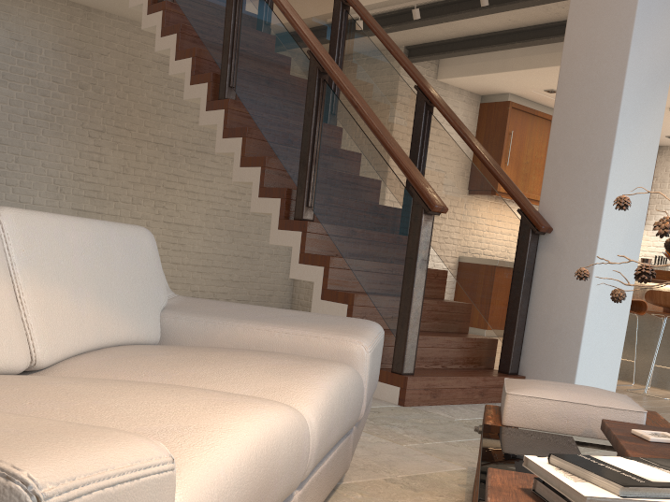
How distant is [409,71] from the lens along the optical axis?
575cm

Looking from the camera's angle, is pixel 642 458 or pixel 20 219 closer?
pixel 642 458

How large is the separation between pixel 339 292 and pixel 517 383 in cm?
229

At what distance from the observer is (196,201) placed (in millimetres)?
9615

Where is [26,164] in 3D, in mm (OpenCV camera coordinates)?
(-3012, -816, 8425)

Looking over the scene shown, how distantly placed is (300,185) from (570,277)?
1687 millimetres

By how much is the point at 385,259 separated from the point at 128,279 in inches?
85.9

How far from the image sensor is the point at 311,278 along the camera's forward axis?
4.92 m

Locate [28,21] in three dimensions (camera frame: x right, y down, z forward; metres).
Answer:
(-2.89, -2.11, 8.42)

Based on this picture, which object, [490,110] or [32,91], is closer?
[32,91]

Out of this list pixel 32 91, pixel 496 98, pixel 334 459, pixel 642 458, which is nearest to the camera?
pixel 642 458

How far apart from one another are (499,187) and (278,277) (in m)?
2.90

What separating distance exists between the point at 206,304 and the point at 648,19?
10.2 feet

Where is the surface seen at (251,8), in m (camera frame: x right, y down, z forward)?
(-0.54, -1.54, 5.73)

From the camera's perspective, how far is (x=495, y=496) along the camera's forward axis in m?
1.23

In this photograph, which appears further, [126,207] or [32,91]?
[126,207]

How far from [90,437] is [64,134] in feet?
27.0

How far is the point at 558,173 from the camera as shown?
4.84m

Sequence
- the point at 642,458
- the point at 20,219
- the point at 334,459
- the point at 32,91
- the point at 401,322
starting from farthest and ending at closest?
the point at 32,91
the point at 401,322
the point at 334,459
the point at 20,219
the point at 642,458

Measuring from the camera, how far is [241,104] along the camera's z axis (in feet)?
19.2

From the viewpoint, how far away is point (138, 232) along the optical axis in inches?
105

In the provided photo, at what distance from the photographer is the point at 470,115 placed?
10.1 metres

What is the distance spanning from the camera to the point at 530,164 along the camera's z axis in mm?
10201
